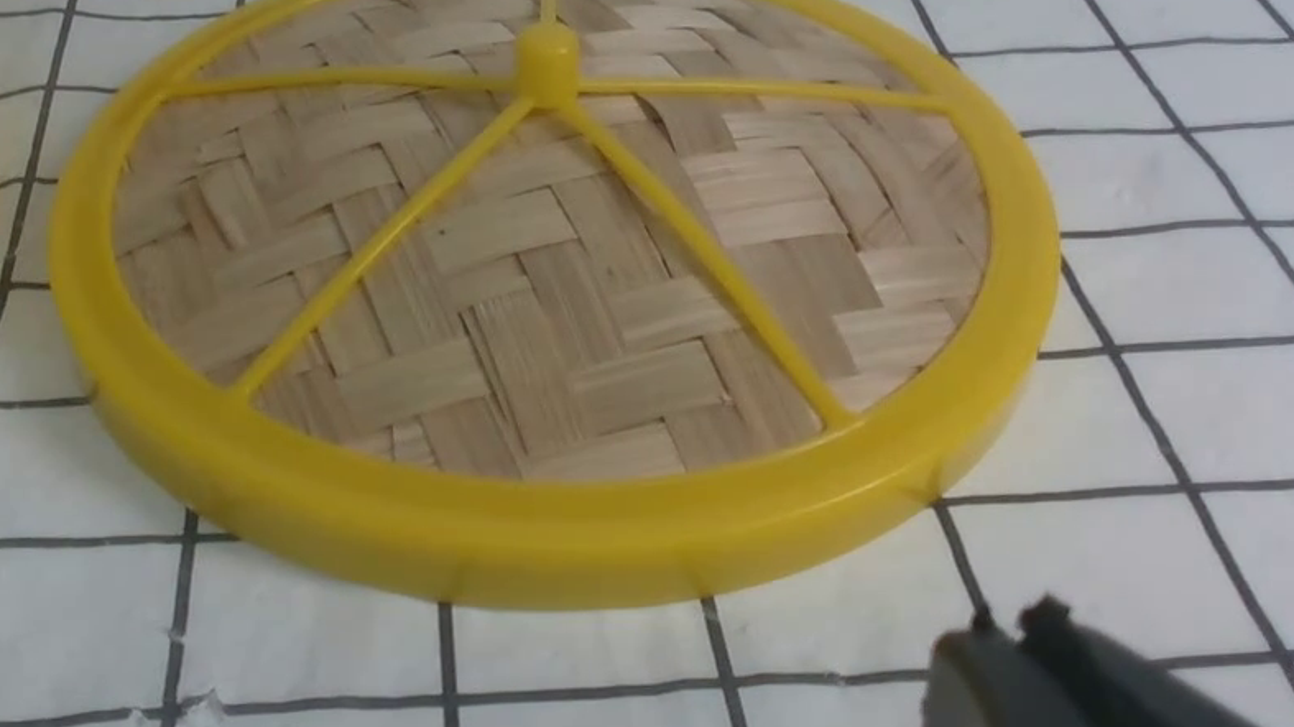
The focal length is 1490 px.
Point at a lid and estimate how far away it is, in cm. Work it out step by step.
Location: (551, 260)
Edges: (51, 277), (1058, 277)
Apparent size = 1058 − 51 = 1007 px
True size ≈ 20.6 cm
Depth = focal length × true size ÷ apparent size = 1490 × 20.6 ÷ 1007 = 30.5 cm
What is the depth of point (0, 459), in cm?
30.1
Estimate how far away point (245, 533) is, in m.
0.279
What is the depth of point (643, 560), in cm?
25.6
